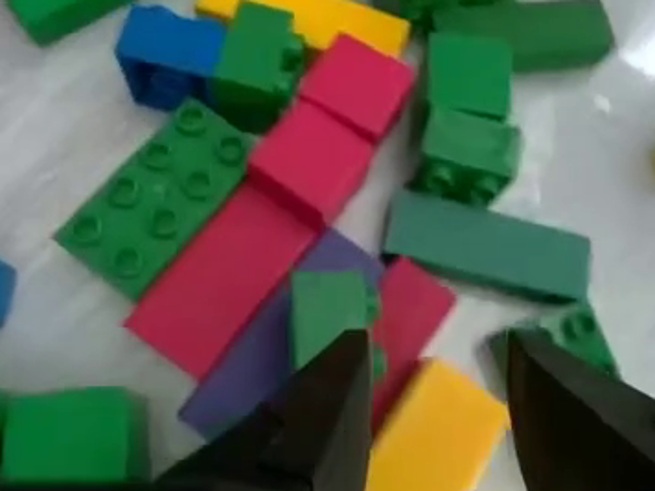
1. Between the surface at [203, 170] and the surface at [543, 403], which is further from where the shot was taken? Answer in a sentence.
The more distant is the surface at [203, 170].
2. What distance is the surface at [418, 122] from the camera at? (in centimetres) Tell me briefly.
21.6 cm, roughly.
3. Is the camera more than 9.3 cm away from the surface at [22, 162]?
yes
4. depth from camera for the surface at [560, 311]
(in centimetres) Answer in a sentence.
The depth is 19.3 cm.
